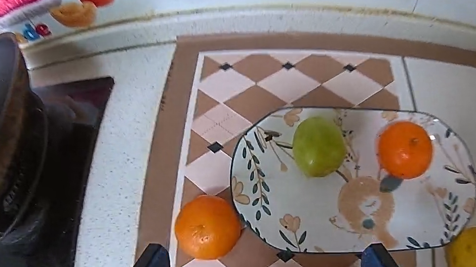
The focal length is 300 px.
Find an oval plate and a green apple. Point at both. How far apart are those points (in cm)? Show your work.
Oval plate: pixel (450, 224), depth ≈ 28.0 cm
Green apple: pixel (319, 147), depth ≈ 28.2 cm
Gap in the image plane ≈ 17.0 cm
Depth gap = 28.2 - 28.0 = 0.2 cm
Distance = √(gap in the image plane² + depth gap²) = √(17.0² + 0.2²) = 17.0 cm
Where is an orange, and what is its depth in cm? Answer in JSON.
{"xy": [404, 150], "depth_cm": 27.8}
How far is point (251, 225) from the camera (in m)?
0.29
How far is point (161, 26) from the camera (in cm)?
38.6
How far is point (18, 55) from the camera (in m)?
0.23
